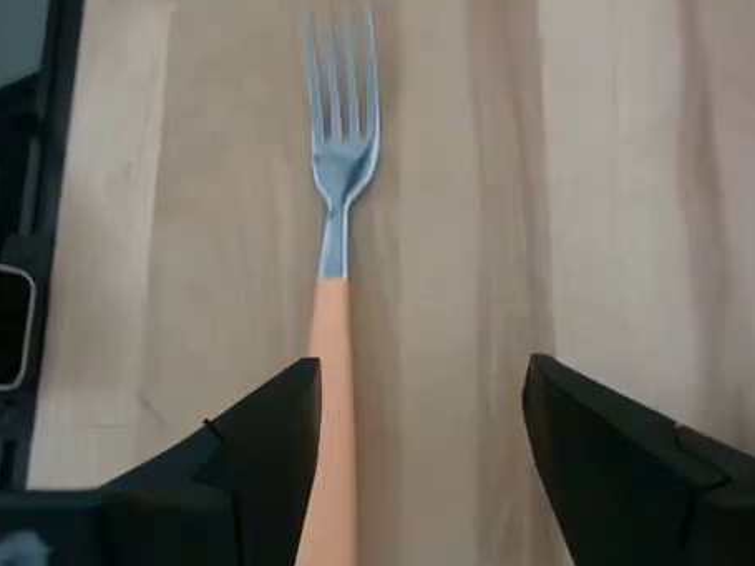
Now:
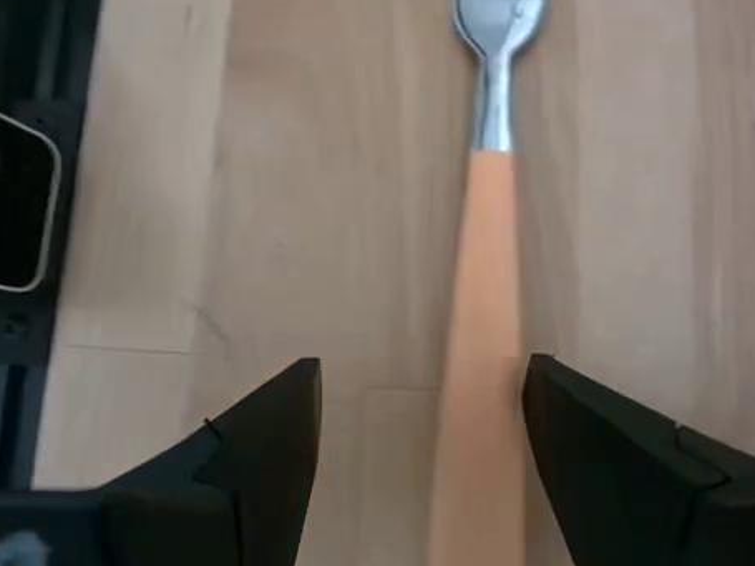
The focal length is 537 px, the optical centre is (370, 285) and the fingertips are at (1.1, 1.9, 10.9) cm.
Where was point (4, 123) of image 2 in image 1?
out of view
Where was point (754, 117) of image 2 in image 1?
[518, 245]
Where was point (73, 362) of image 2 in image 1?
[50, 435]
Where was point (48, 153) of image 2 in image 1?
[27, 284]
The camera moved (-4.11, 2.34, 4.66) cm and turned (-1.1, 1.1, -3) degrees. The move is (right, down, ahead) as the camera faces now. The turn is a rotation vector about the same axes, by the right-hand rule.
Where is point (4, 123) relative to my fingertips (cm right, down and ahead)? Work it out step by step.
Same point in image 1: out of view, so can't triangulate
Depth ≈ 13.3 cm
Right of the camera = (x − centre x) × depth / focal length = (4 − 370) × 13.3 / 537 = -9.1 cm
Down from the camera = (y − centre y) × depth / focal length = (123 − 285) × 13.3 / 537 = -4.0 cm
Offset = (right, down, depth) − fingertips = (-9.1, -4.0, 13.3) − (1.1, 1.9, 10.9) = (-10.2, -5.9, 2.4) cm
Between the fingers? no
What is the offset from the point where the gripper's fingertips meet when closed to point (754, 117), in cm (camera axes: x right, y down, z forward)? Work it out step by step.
Same point in image 1: (518, 245)
Lens distortion: small
Corrected for the turn = (518, 245) rotated by (1.1, -1.1, 3) degrees = (509, 242)
Parallax in x = 509 − 754 = -245 px
Pixels from centre = 509 − 370 = 139 px
Depth = (focal length × move right − pixels from centre × move ahead) / parallax = (537 × (-4.11) − 139 × 4.66) / (-245) = (-2207.07 − 647.74) / (-245) = -2854.81 / (-245) = 11.7 cm
Right of the camera = (x − centre x) × depth / focal length = (754 − 370) × 11.7 / 537 = 8.4 cm
Down from the camera = (y − centre y) × depth / focal length = (117 − 285) × 11.7 / 537 = -3.7 cm
Offset = (right, down, depth) − fingertips = (8.4, -3.7, 11.7) − (1.1, 1.9, 10.9) = (7.3, -5.6, 0.8) cm
Between the fingers? no
